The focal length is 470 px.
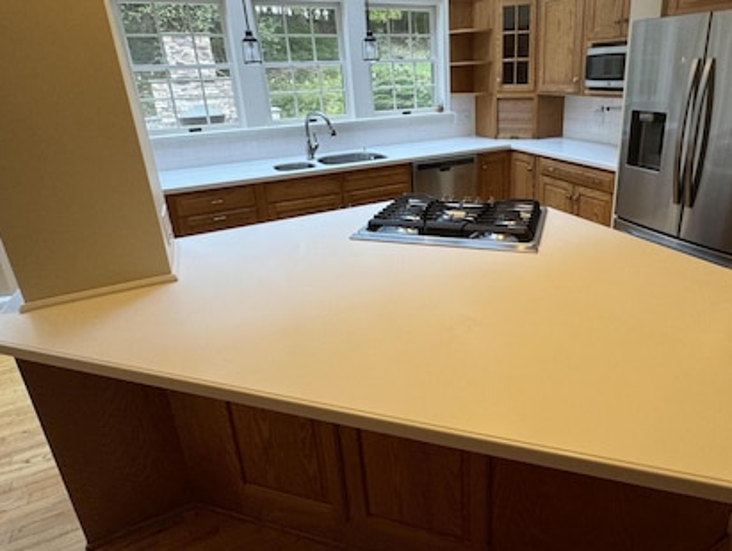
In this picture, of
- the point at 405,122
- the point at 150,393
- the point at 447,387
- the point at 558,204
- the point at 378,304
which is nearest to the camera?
the point at 447,387

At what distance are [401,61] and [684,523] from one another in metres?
3.90

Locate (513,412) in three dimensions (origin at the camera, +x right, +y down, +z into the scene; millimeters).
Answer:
(291, 260, 902)

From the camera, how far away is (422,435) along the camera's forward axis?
2.99 feet

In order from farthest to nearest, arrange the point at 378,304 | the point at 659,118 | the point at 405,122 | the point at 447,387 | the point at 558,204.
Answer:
1. the point at 405,122
2. the point at 558,204
3. the point at 659,118
4. the point at 378,304
5. the point at 447,387

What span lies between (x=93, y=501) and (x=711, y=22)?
3065 mm

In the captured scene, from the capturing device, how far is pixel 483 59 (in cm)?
397

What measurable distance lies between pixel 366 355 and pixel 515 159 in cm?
320

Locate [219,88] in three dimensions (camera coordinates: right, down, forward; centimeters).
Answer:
(-109, -146, 371)

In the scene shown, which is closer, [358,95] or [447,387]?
[447,387]

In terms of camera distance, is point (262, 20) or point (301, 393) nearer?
point (301, 393)

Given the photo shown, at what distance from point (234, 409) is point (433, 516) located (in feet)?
2.27

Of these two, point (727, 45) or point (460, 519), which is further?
point (727, 45)

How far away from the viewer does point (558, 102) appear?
3.91 meters

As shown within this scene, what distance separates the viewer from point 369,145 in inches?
163

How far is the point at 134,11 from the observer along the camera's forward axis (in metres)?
3.39

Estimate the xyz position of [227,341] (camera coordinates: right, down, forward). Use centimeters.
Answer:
(-34, 16, 129)

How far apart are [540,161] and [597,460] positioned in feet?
10.5

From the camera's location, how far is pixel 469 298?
1.34m

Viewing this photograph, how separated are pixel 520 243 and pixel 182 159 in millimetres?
2903

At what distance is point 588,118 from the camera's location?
3696 mm

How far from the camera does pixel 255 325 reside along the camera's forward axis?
4.40ft

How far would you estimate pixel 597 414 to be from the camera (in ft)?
2.83
